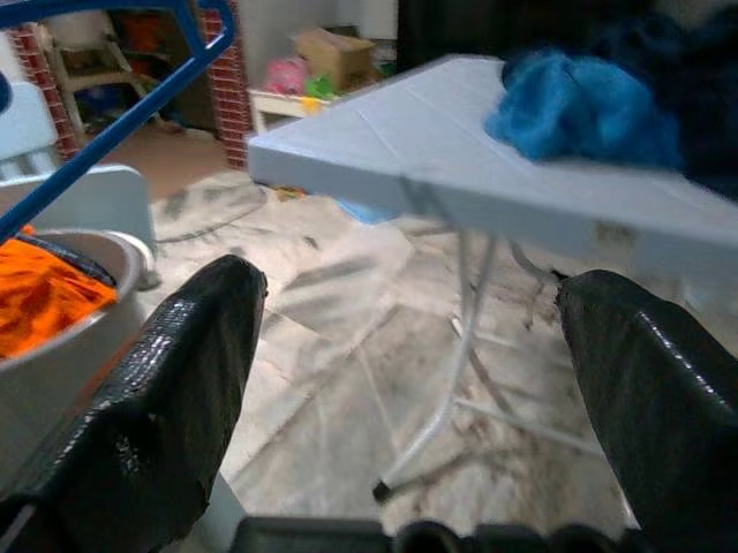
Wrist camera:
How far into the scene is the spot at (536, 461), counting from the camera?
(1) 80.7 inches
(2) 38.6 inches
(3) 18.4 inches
2

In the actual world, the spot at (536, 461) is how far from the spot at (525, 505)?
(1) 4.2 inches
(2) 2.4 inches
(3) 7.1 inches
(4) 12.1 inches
1

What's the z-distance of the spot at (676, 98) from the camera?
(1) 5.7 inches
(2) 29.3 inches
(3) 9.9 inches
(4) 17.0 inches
4

